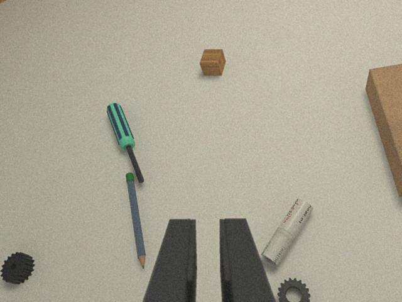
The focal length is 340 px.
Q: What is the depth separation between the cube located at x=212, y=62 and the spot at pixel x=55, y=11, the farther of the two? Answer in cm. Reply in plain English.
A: The range offset of the spot at pixel x=55, y=11 beyond the cube located at x=212, y=62 is 22.4 cm.
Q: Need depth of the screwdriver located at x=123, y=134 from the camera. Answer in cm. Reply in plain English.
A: The scene depth at the screwdriver located at x=123, y=134 is 42.6 cm.
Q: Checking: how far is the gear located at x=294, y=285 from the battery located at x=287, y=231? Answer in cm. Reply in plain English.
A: The vector from the gear located at x=294, y=285 to the battery located at x=287, y=231 has a length of 4.6 cm.
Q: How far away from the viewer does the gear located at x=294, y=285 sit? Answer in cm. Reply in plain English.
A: The camera is separated from the gear located at x=294, y=285 by 29.7 cm.
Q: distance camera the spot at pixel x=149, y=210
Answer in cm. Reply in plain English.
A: In this image, the depth of the spot at pixel x=149, y=210 is roughly 38.4 cm.
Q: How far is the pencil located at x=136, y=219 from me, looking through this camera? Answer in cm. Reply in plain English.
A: The camera is separated from the pencil located at x=136, y=219 by 37.3 cm.
